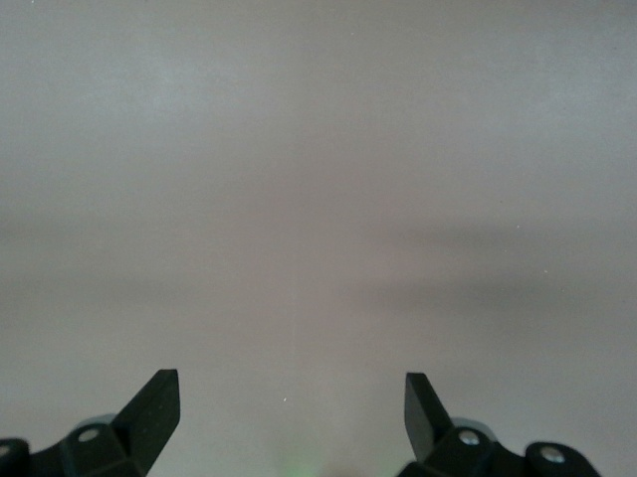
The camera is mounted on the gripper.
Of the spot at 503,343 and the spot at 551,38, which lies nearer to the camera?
the spot at 551,38
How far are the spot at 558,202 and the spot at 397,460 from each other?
46.8 cm
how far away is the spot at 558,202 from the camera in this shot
51.3 cm
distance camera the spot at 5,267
54.9 cm
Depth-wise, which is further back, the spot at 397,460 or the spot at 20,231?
the spot at 397,460
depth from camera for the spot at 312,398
59.6 cm
